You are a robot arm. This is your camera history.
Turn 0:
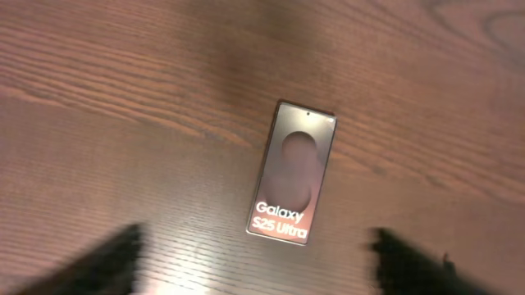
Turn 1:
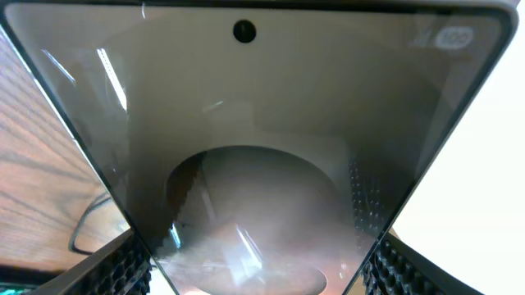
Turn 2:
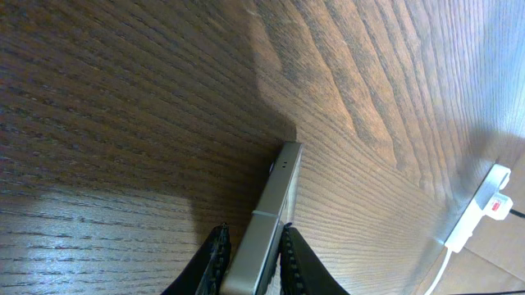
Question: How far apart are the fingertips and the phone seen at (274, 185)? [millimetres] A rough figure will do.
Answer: Around 21 mm to the phone seen at (274, 185).

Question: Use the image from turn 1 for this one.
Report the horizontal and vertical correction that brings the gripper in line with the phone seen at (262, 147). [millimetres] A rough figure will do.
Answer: Adjust 1 mm to the right and 41 mm up.

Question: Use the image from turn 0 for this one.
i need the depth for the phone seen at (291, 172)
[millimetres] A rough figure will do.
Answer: The camera is 328 mm from the phone seen at (291, 172).

